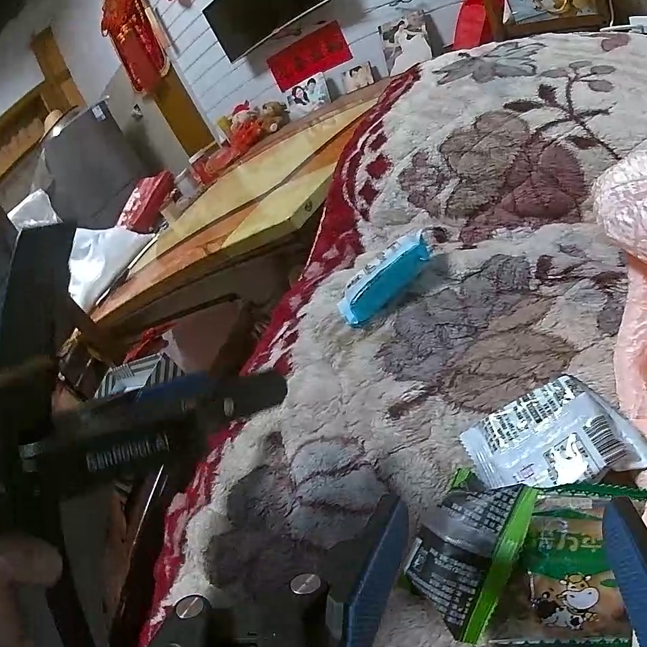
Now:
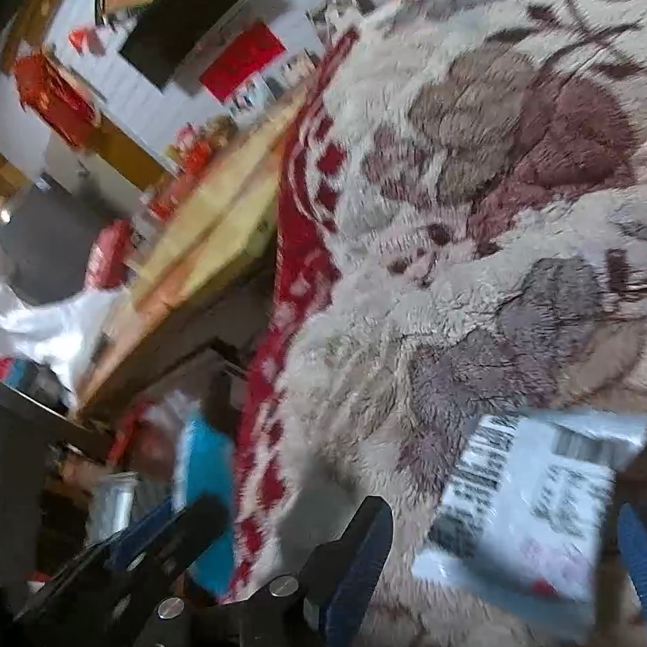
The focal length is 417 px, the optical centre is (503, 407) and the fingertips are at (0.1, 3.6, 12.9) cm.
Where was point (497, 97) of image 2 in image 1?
[501, 148]
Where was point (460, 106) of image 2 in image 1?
[475, 149]
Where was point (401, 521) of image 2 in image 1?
[369, 388]
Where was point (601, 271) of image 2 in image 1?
[533, 265]
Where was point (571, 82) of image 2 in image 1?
[551, 146]
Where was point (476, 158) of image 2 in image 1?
[477, 187]
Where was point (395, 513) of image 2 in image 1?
[366, 382]
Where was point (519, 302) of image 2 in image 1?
[477, 276]
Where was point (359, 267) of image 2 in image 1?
[378, 247]
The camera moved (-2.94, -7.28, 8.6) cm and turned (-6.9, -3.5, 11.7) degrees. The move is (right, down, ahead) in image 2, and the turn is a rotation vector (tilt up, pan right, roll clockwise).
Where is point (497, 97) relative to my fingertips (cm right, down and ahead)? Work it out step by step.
In image 1: (501, 148)
Lens distortion: too large to triangulate
Depth ~ 19.5 cm
Right of the camera ~ -0.4 cm
Down from the camera ~ -18.2 cm
From the fingertips = (right, down, depth) - fingertips = (-0.4, -18.2, 19.5) - (0.1, 3.6, 12.9) = (-0.5, -21.8, 6.6) cm
Between the fingers? no
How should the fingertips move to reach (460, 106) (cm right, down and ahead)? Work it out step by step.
In image 1: (475, 149)
Lens distortion: too large to triangulate
Depth ~ 20.4 cm
Right of the camera ~ -2.6 cm
Down from the camera ~ -18.4 cm
From the fingertips = (right, down, depth) - fingertips = (-2.6, -18.4, 20.4) - (0.1, 3.6, 12.9) = (-2.7, -22.0, 7.5) cm
Between the fingers? no
